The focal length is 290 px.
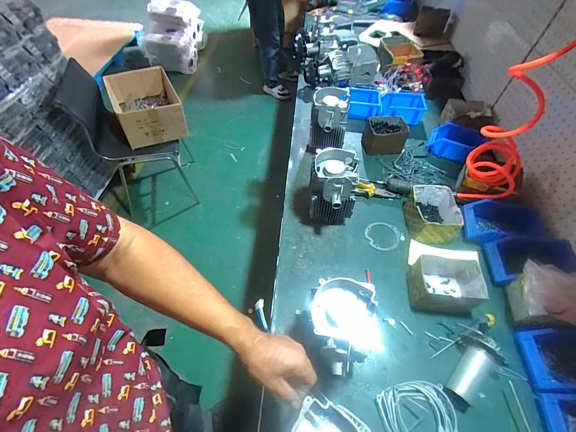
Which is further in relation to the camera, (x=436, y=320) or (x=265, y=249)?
(x=265, y=249)

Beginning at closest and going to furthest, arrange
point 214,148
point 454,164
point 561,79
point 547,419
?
point 547,419 < point 561,79 < point 454,164 < point 214,148

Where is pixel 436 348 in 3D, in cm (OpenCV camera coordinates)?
(35.1, 31.2, 67.7)

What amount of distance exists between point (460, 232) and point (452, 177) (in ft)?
0.806

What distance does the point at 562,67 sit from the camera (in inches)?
31.55

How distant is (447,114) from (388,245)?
0.705 meters

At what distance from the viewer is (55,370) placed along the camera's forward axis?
202 millimetres

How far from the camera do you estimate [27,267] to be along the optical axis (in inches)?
8.04

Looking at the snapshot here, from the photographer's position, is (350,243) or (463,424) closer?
(463,424)

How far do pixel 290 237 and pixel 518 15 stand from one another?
109.2cm

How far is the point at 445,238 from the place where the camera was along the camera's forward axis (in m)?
0.818

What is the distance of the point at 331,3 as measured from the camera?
1787 millimetres

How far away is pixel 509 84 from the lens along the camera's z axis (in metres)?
1.006

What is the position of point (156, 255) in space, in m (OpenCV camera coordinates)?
(-0.178, 0.053, 0.388)

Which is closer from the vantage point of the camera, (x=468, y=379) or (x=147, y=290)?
(x=147, y=290)

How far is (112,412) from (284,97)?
253.6cm

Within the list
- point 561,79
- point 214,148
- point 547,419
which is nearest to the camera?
point 547,419

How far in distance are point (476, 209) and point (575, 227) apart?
0.219m

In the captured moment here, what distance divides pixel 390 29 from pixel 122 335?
182.9 cm

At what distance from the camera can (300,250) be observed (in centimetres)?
83.8

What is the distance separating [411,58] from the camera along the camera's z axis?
1.357 meters

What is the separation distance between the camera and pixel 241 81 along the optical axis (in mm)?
2521

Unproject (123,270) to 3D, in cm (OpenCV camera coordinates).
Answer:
(-21.6, 7.1, 37.7)
